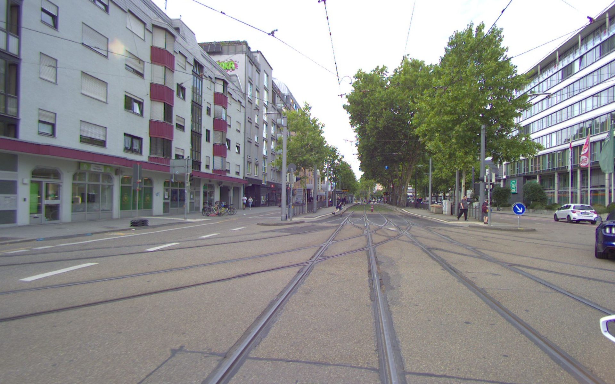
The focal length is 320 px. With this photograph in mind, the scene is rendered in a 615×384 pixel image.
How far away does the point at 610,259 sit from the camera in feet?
26.1

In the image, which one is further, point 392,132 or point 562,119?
point 562,119

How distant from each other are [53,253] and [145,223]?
923cm

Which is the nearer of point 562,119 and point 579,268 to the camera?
point 579,268

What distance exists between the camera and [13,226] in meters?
12.9

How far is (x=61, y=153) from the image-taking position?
655 inches

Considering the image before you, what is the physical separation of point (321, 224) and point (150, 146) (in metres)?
18.4

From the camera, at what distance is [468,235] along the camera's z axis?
12663mm

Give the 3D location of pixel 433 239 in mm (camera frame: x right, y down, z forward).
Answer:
(4485, 1573, 11463)

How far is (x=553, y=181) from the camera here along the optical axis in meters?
52.6

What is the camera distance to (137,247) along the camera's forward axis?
28.3 ft

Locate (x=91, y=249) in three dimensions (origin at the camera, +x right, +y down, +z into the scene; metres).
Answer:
(-5.62, 1.35, 8.11)

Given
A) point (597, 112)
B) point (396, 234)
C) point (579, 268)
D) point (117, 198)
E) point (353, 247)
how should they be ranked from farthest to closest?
point (597, 112) > point (117, 198) > point (396, 234) > point (353, 247) > point (579, 268)

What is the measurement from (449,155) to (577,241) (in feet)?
53.0

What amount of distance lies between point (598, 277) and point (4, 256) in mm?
12273

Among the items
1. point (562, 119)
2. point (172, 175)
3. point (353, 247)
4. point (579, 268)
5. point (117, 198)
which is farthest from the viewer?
point (562, 119)

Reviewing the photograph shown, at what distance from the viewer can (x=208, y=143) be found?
3411 centimetres

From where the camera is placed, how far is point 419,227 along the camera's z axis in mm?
15895

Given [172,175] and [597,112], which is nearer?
[172,175]

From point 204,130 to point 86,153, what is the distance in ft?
53.7

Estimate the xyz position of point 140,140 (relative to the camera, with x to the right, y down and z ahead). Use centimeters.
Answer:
(-1267, -385, 2356)

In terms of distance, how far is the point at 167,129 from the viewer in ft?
83.8

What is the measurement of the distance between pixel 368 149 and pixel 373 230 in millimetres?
34329
